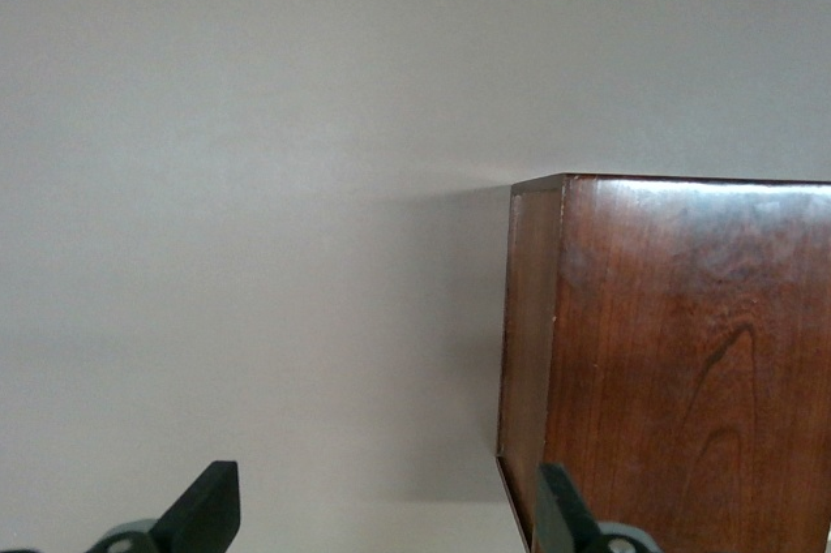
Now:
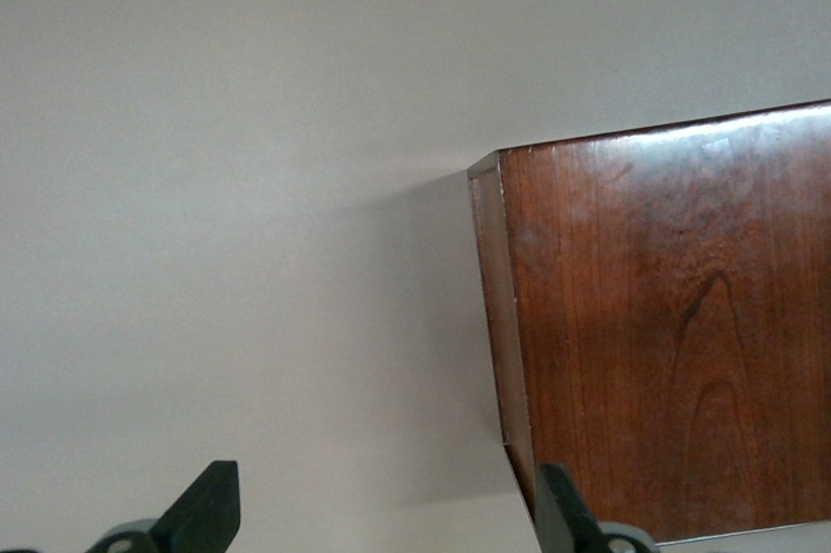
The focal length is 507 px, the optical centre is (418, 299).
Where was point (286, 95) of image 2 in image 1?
[350, 81]
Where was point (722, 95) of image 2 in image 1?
[762, 159]
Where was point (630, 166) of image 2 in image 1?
[685, 211]
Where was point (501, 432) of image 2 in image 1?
[497, 443]
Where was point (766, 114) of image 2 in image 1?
[818, 185]
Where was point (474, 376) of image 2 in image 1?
[480, 384]
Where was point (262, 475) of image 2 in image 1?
[255, 446]
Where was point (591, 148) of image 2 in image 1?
[653, 187]
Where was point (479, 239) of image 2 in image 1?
[511, 253]
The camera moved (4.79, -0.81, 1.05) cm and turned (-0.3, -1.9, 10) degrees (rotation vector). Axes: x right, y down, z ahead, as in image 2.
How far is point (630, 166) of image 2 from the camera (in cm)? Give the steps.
Match in image 1: (685, 211)
Lens distortion: small
Without the rotation = (685, 211) rotated by (0.3, 1.9, -10) degrees = (687, 159)
Parallax in x = 687 - 630 = 57 px
Pixels from centre = 687 - 418 = 269 px
Depth = (focal length * move right - pixels from centre * move ahead) / parallax = (507 * 4.79 - 269 * 1.05) / 57 = (2428.53 - 282.45) / 57 = 2146.08 / 57 = 37.7 cm
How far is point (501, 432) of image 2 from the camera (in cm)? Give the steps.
Match in image 1: (497, 443)
Lens distortion: small
Without the rotation = (497, 443) rotated by (0.3, 1.9, -10) degrees = (538, 424)
Parallax in x = 538 - 501 = 37 px
Pixels from centre = 538 - 418 = 120 px
Depth = (focal length * move right - pixels from centre * move ahead) / parallax = (507 * 4.79 - 120 * 1.05) / 37 = (2428.53 - 126) / 37 = 2302.53 / 37 = 62.2 cm
